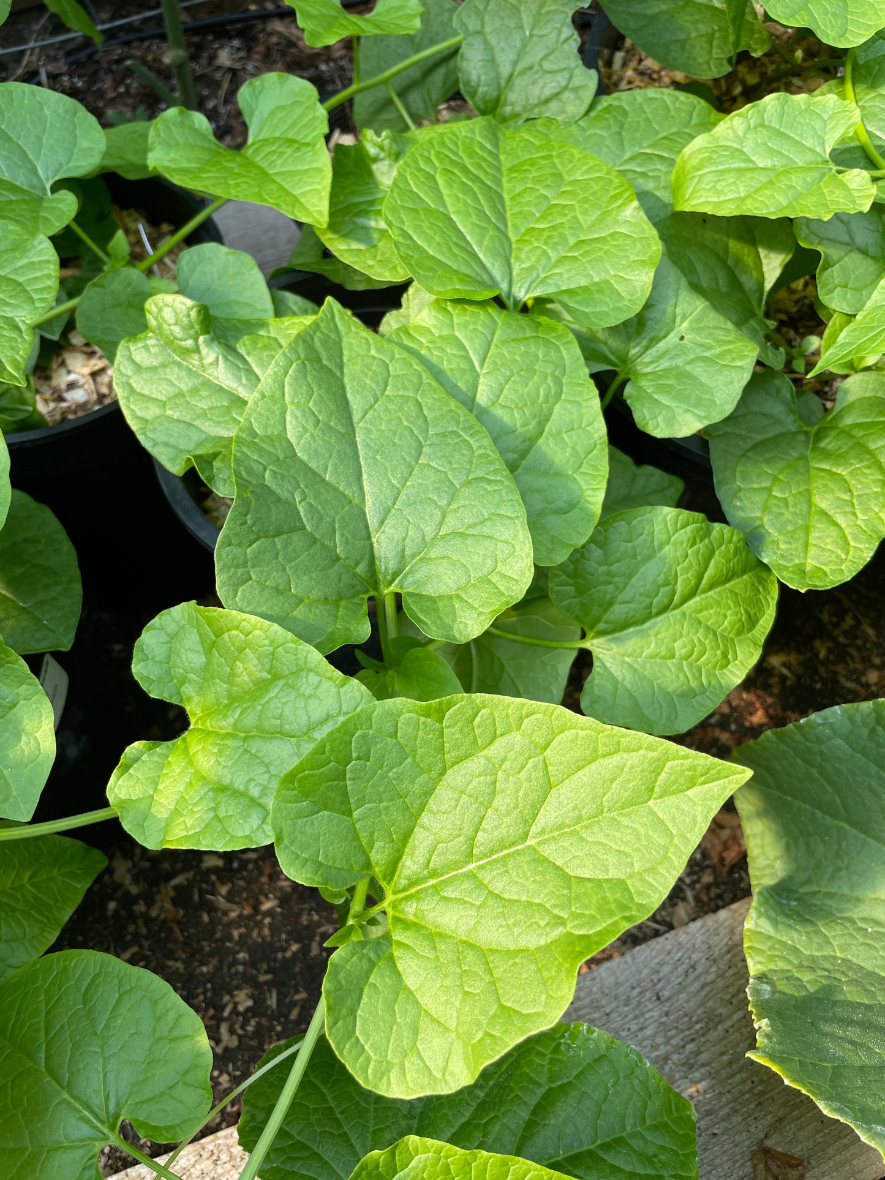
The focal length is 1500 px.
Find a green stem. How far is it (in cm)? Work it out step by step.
Pixel: (391, 72)
Edges: (323, 105), (462, 37)
Apparent span = √((462 − 323)² + (105 − 37)²) = 155 px
Real span ≈ 6.0 cm
Depth = focal length × real span ÷ apparent span = 1500 × 6.0 ÷ 155 = 58.1 cm
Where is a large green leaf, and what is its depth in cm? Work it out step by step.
Pixel: (481, 869)
Edges: (324, 996), (643, 734)
Apparent span = √((643 − 324)² + (996 − 734)²) = 413 px
Real span ≈ 11.5 cm
Depth = focal length × real span ÷ apparent span = 1500 × 11.5 ÷ 413 = 41.8 cm
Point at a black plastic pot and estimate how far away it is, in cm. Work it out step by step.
Pixel: (116, 473)
Edges: (112, 604), (130, 183)
Apparent span = √((130 − 112)² + (604 − 183)²) = 421 px
Real span ≈ 18.7 cm
Depth = focal length × real span ÷ apparent span = 1500 × 18.7 ÷ 421 = 66.6 cm
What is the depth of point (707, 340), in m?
0.521
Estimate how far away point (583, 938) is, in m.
0.407
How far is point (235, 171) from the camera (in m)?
0.521
